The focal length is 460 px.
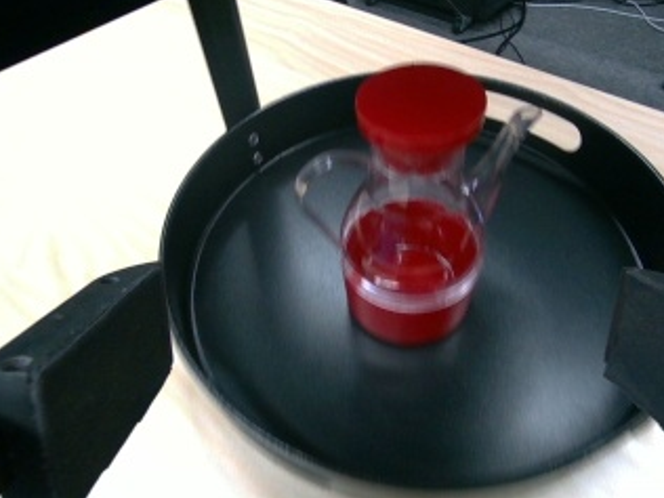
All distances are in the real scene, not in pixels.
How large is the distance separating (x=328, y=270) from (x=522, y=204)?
0.123 metres

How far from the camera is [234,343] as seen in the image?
22.9 centimetres

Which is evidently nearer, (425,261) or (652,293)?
(652,293)

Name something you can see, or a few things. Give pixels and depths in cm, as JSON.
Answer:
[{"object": "red-lidded jug", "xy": [415, 242], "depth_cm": 17.7}]

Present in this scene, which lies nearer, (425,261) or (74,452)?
(74,452)

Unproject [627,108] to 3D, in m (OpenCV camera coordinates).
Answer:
(0.215, -0.102, 0.323)

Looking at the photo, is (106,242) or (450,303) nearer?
(450,303)

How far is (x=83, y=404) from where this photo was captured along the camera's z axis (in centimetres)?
6.2

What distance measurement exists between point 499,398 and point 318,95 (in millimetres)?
210

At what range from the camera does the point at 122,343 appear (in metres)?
0.071

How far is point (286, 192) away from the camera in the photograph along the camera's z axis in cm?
29.3

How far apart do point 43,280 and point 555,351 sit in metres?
0.280

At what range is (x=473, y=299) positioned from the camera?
0.233 metres

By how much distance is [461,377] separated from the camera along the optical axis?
0.208 meters

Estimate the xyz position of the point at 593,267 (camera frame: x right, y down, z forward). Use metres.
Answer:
(0.139, 0.010, 0.238)

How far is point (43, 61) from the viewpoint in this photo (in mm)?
430

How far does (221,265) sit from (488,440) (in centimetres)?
16.2

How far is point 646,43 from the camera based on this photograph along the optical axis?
150.2 centimetres
